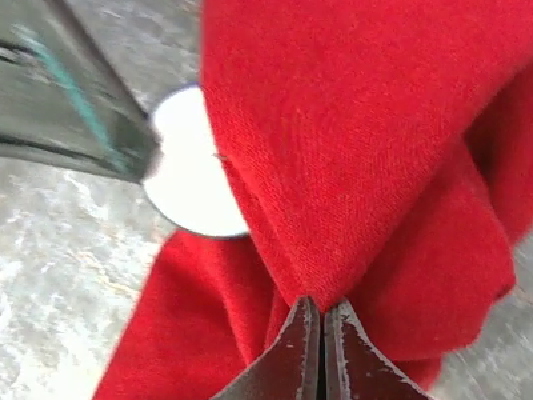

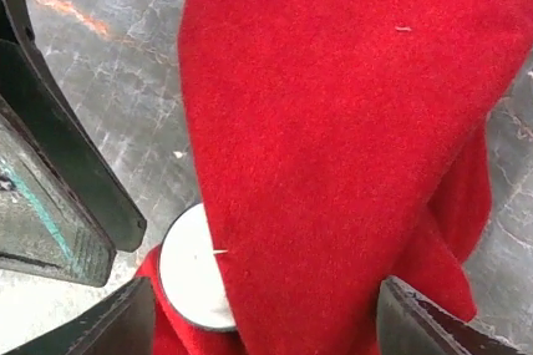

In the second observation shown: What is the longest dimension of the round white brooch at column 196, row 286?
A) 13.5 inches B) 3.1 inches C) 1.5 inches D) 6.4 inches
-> C) 1.5 inches
